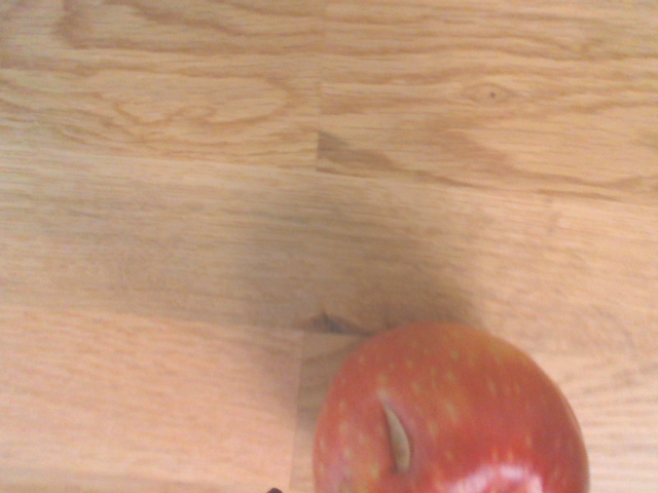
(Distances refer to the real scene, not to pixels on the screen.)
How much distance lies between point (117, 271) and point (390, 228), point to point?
9.3 cm
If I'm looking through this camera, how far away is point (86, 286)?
21.0 cm
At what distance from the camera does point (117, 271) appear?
21.0 cm
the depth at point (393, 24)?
20.6 cm
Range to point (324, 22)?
20.5 cm
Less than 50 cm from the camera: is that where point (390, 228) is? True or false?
true
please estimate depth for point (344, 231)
21.2 cm
